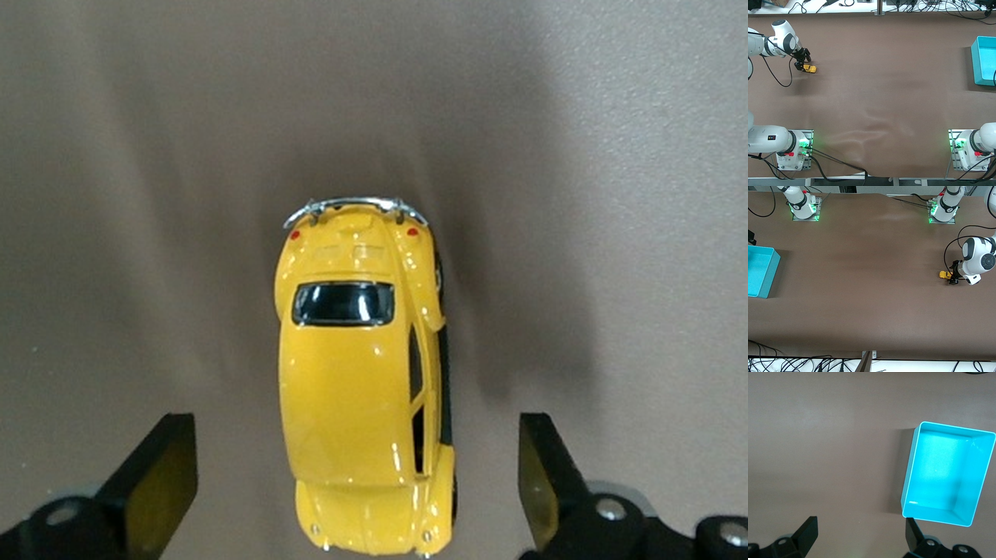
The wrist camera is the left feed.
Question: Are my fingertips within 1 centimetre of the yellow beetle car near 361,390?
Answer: No

